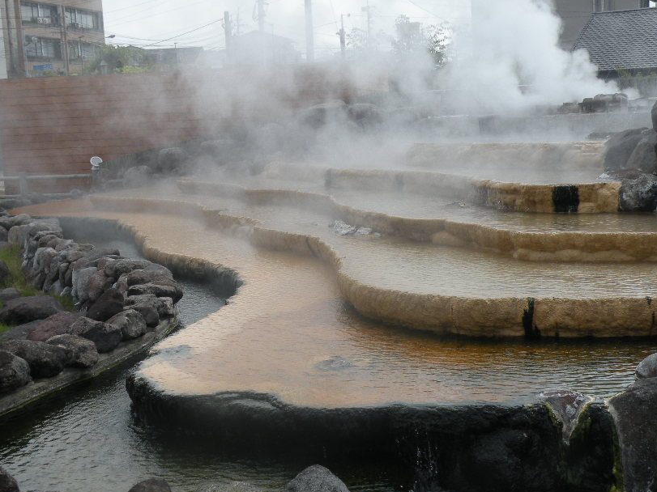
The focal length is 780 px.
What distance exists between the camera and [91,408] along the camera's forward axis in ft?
14.3

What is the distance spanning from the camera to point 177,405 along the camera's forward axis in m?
3.62

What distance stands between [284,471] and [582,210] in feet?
13.0

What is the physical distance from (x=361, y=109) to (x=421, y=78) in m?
3.57

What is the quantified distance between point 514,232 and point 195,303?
2646 millimetres

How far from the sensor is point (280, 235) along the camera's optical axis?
6.99 metres

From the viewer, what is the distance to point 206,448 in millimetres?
3592

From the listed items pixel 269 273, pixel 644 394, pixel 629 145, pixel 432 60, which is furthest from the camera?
pixel 432 60

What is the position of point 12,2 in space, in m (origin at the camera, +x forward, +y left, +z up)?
(36.97, 14.81, 11.43)

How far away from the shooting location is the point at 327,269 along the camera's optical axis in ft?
19.8

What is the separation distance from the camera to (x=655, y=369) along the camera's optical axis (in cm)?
328

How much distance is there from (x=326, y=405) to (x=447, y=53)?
78.6 feet

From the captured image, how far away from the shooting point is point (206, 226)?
913cm

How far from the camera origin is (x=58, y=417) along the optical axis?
4264mm

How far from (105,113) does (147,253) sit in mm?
7761

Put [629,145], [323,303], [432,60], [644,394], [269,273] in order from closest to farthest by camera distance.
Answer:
1. [644,394]
2. [323,303]
3. [269,273]
4. [629,145]
5. [432,60]

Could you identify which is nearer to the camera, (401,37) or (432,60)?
(432,60)

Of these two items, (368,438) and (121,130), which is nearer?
(368,438)

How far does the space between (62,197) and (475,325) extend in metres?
11.8

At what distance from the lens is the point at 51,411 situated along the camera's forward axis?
4349mm

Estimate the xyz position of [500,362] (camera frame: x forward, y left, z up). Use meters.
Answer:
(3.78, -0.84, -0.57)

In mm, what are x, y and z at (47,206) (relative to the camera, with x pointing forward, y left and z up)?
(13086, 4649, 653)

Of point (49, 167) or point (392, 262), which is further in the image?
point (49, 167)
